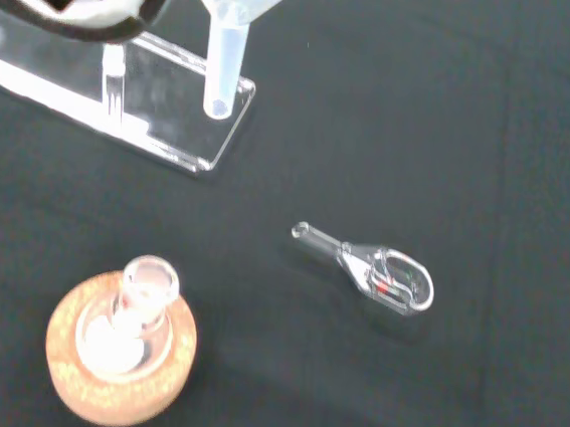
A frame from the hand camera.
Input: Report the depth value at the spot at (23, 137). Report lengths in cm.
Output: Roughly 42.7 cm.
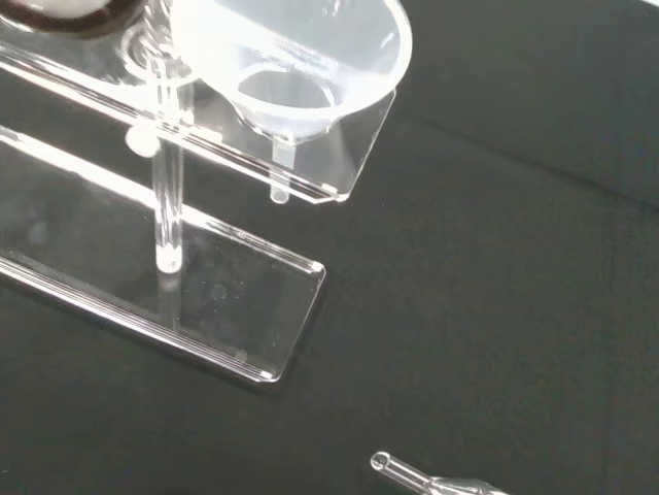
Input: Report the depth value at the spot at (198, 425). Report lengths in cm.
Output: Roughly 38.1 cm.
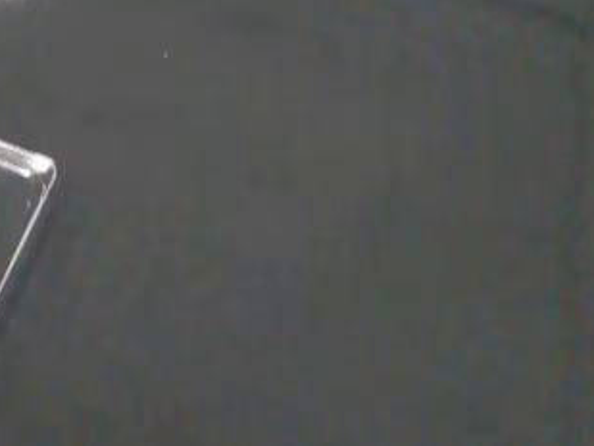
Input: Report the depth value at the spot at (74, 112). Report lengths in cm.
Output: Roughly 48.6 cm.
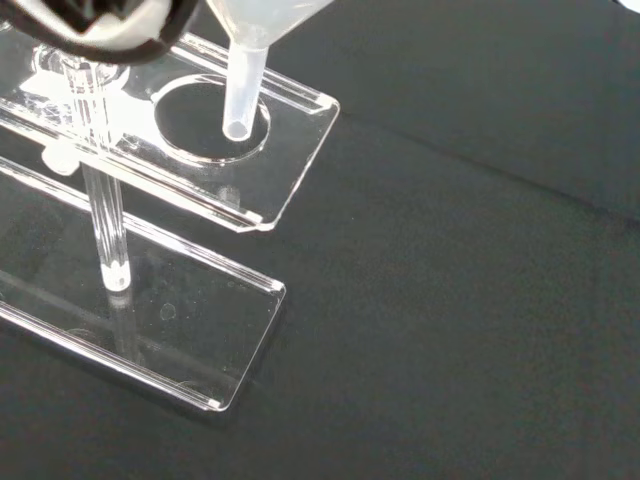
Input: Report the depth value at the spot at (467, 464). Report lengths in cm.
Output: Roughly 38.2 cm.
